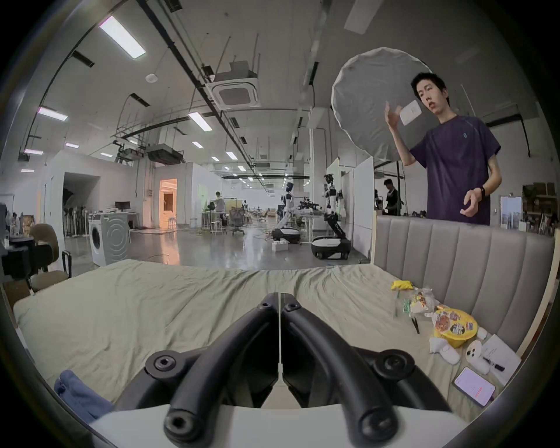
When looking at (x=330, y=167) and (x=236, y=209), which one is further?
(x=236, y=209)

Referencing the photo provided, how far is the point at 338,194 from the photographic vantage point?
2.737 metres

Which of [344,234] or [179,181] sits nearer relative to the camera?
[344,234]

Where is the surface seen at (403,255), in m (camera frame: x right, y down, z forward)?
(0.678, 0.172, 0.740)

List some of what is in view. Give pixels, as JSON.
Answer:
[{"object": "phone", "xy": [473, 389]}, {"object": "yellow bowl", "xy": [455, 329]}]

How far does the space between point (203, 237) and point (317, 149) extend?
17.073 ft

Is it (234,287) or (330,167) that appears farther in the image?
(330,167)

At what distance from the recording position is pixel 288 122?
20.791 ft

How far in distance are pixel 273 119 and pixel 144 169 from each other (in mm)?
6252

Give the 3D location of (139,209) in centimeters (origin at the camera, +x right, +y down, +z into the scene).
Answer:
(-626.3, -63.7, 560.8)

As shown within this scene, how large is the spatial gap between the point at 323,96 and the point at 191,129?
220.38 inches

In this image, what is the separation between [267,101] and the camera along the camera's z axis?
5189 mm

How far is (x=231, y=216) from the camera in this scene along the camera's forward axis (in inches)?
205.75

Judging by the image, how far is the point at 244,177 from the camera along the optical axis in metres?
7.579

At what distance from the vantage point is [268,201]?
7.183 metres

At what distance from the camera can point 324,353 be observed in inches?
2.07

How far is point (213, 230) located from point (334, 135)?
5.954 m

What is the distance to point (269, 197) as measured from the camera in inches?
283.36
